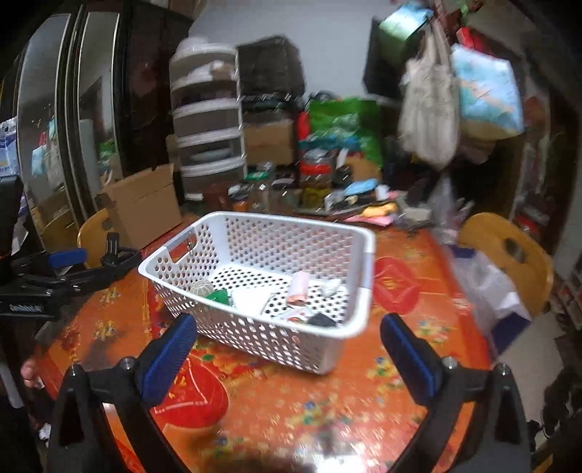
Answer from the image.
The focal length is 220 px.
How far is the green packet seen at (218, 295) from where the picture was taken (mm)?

342 mm

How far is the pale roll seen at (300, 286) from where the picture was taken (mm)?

361 mm

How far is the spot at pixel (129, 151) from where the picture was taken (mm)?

823 mm

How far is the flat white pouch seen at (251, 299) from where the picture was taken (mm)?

373 mm

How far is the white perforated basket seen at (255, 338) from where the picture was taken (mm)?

229 mm

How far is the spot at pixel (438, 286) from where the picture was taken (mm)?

382 mm

